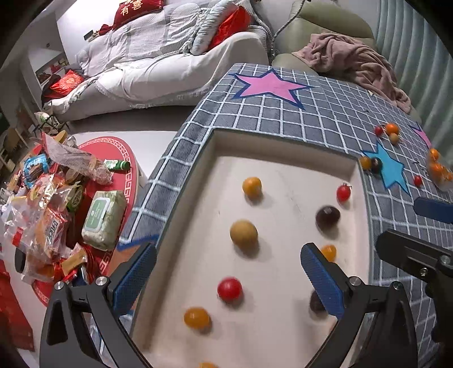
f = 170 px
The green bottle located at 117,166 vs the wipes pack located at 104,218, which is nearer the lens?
Going with the wipes pack.

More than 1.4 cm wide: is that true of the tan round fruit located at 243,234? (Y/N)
Y

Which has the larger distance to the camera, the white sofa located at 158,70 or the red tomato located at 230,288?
It's the white sofa.

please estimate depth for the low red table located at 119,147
It's about 57.2 cm away.

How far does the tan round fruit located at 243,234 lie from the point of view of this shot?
It's about 15.6 cm away.

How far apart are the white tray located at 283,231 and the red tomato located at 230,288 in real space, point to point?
The distance is about 8.2 cm.

